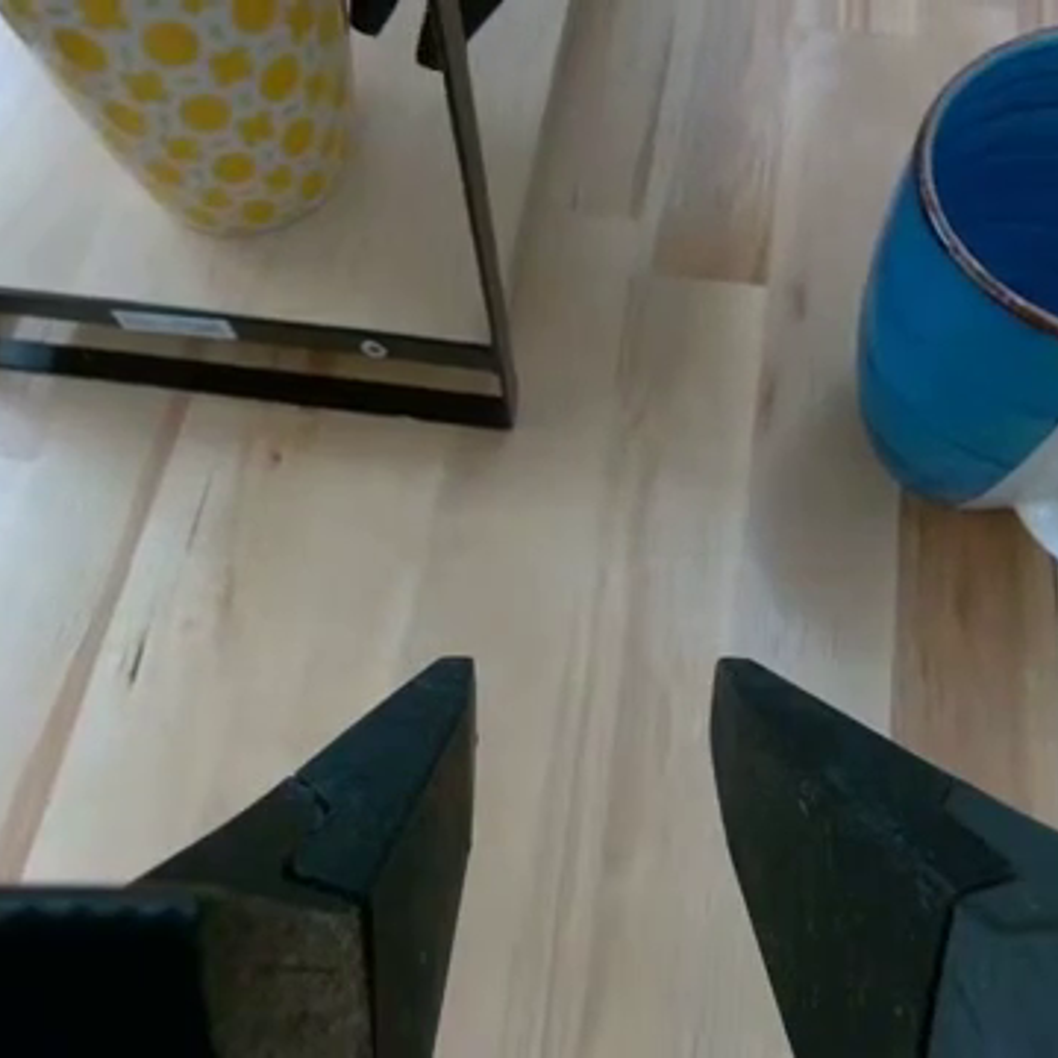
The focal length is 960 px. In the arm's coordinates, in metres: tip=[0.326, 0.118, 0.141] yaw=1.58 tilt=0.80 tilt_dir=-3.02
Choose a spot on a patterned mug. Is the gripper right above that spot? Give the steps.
Patterned mug: at (204, 77)
Going straight down, the gripper lands at: (626, 860)
Error right in the image: about -0.086 m
Error up in the image: about 0.156 m
Image right, in the arm's axes = (cos(yaw), sin(yaw)) = (cos(1.58), sin(1.58)) = (-0.009, 1.000)
Image up, in the arm's axes = (-sin(yaw), cos(yaw)) = (-1.000, -0.009)
Move = error right * image right + error up * image up = -0.086 * (-0.009, 1.000) + 0.156 * (-1.000, -0.009) = (-0.155, -0.087) m
Target = tip + move = (0.326, 0.118) + (-0.155, -0.087) = (0.171, 0.031) m
Length of the move = sqrt((-0.155)^2 + (-0.087)^2) = 0.178 m
Lined up (within 0.02 m)? 0.178 >= 0.02, so no
